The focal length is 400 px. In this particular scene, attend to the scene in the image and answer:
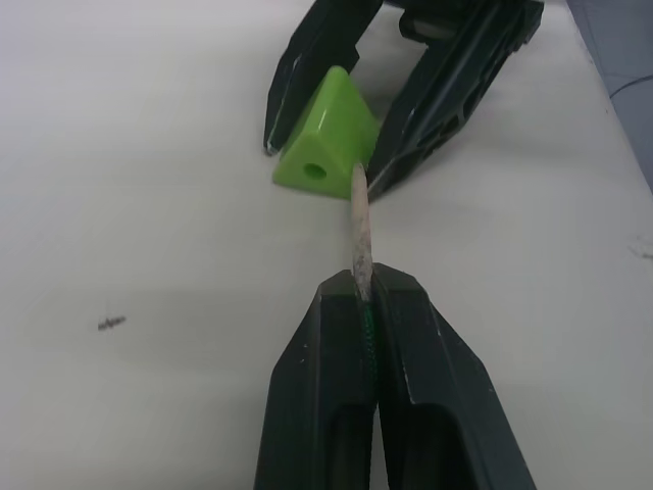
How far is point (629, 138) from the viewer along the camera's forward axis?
0.503 feet

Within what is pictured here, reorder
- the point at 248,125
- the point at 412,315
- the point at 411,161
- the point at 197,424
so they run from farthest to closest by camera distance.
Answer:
the point at 248,125 → the point at 411,161 → the point at 197,424 → the point at 412,315

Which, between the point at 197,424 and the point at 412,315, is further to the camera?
the point at 197,424

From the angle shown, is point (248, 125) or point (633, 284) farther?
point (248, 125)

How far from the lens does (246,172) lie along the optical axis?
14.2cm

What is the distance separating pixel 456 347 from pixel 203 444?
0.06 meters

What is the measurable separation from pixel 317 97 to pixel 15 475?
123 mm

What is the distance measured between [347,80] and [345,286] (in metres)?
0.07

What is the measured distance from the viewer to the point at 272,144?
0.14 m

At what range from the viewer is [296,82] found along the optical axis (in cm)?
13.4

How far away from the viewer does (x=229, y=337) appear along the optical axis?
0.11 m

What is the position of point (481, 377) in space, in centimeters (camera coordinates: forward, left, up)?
(6.2, -2.4, -2.1)

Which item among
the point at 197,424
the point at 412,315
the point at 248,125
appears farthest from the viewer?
the point at 248,125

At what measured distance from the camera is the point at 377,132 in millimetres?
138

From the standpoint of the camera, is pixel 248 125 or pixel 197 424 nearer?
pixel 197 424

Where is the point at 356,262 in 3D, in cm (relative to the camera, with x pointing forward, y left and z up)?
(9.7, -0.7, -0.4)

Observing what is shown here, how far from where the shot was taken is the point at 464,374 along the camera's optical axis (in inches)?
2.44

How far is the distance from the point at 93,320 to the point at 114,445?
0.04 m

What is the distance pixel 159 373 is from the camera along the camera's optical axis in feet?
0.34

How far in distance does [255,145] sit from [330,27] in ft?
0.16

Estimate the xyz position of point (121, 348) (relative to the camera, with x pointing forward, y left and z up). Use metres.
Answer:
(0.107, 0.055, -0.028)

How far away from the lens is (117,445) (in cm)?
9.4
